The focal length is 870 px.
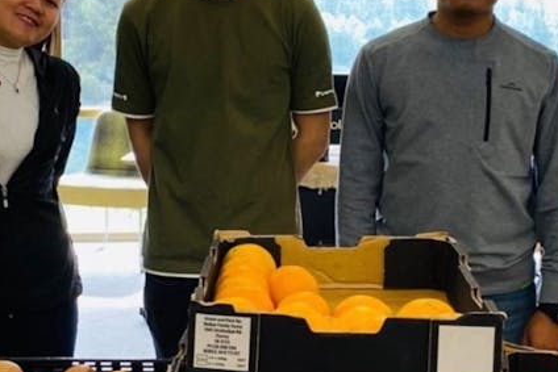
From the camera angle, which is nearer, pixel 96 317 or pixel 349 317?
pixel 349 317

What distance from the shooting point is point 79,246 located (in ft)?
18.4

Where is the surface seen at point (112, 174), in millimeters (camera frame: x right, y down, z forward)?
(-973, -69, 5023)

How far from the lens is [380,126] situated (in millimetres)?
1876

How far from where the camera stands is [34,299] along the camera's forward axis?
1871 millimetres

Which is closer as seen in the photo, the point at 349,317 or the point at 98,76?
the point at 349,317

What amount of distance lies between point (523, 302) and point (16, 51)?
4.09 ft

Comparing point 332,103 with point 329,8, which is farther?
point 329,8

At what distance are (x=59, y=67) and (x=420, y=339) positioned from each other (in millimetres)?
1298

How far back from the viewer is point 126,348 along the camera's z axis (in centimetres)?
386

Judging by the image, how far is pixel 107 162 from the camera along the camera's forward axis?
5049 mm

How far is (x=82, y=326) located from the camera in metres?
4.14

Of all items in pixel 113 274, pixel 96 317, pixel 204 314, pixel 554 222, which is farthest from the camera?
pixel 113 274

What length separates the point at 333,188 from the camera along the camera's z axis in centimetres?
378

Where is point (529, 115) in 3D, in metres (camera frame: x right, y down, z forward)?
(0.52, -0.15, 1.81)

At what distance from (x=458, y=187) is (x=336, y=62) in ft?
12.0

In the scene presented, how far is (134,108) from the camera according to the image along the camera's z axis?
192 centimetres

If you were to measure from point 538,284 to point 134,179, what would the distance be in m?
3.29

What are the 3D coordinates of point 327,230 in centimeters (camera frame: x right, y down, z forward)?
(21, 20, 389)

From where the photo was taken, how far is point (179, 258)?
6.12ft

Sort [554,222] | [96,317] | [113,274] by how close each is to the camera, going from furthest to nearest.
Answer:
[113,274] > [96,317] > [554,222]

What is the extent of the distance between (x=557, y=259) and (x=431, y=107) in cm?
41

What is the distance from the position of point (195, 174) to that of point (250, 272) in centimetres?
67
